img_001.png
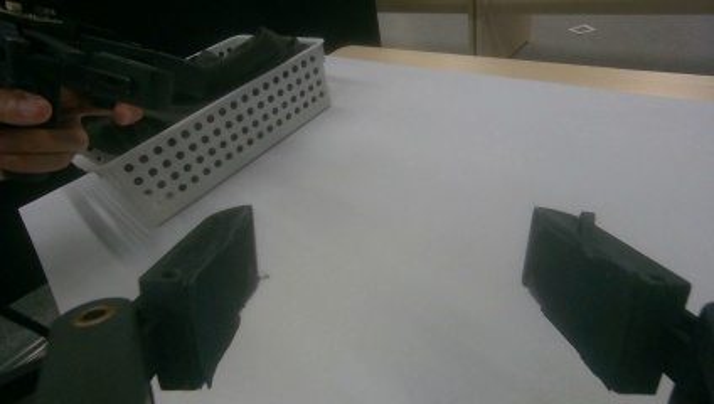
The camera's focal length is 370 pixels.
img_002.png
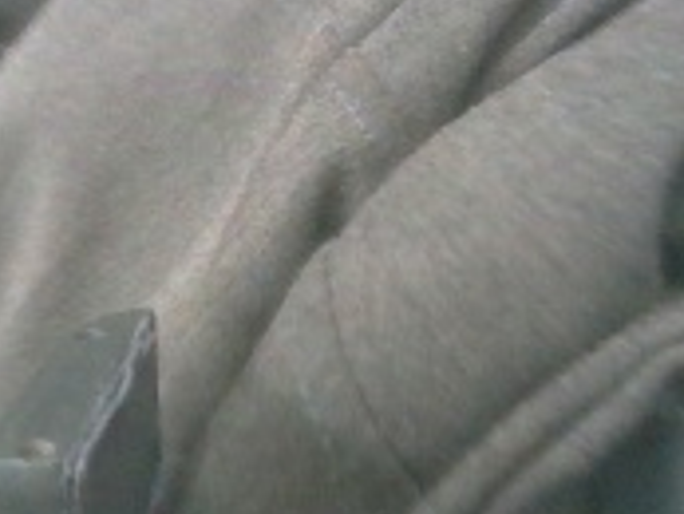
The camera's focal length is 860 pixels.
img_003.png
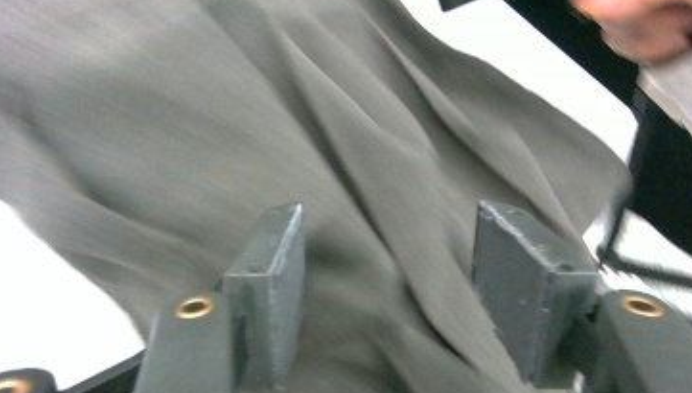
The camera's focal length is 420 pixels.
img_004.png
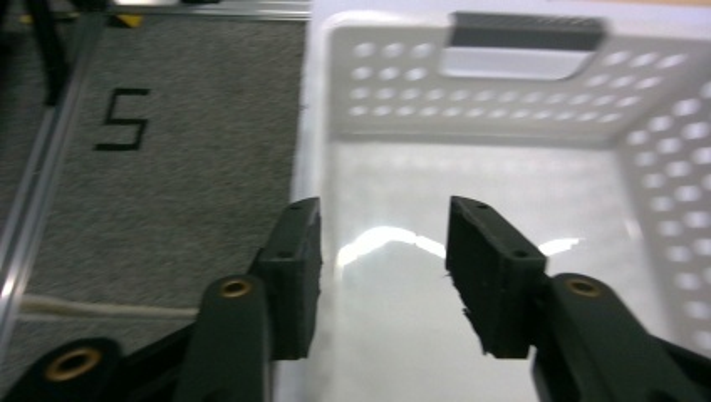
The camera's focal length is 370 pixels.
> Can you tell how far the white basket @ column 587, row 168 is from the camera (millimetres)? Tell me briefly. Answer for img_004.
Roughly 244 mm from the viewpoint.
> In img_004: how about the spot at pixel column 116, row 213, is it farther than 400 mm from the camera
yes
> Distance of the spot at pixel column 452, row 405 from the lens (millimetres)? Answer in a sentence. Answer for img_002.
The camera is 87 mm from the spot at pixel column 452, row 405.
